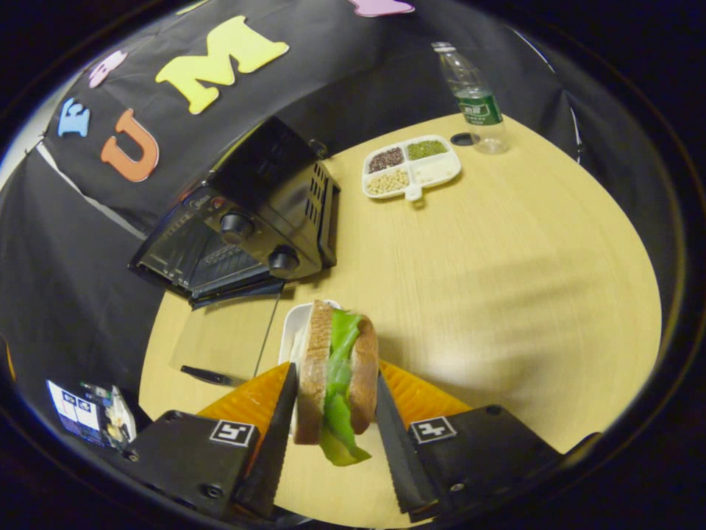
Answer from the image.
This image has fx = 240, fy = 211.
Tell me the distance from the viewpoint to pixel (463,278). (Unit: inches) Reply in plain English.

From where the picture was taken, pixel (463,278) is about 8.4 inches away.

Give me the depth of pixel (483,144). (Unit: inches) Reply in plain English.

Pixel (483,144) is at a depth of 10.4 inches.

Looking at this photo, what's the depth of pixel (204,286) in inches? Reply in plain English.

The estimated depth of pixel (204,286) from the camera is 16.3 inches.

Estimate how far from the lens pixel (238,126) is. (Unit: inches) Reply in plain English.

The camera sees pixel (238,126) at a depth of 18.7 inches.

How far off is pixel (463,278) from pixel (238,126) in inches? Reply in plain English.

The straight-line distance between pixel (238,126) and pixel (463,278) is 25.8 inches.

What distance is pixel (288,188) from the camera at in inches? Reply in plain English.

The depth of pixel (288,188) is 10.5 inches.

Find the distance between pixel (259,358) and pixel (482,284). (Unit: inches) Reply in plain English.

From pixel (259,358) to pixel (482,284) it is 11.5 inches.

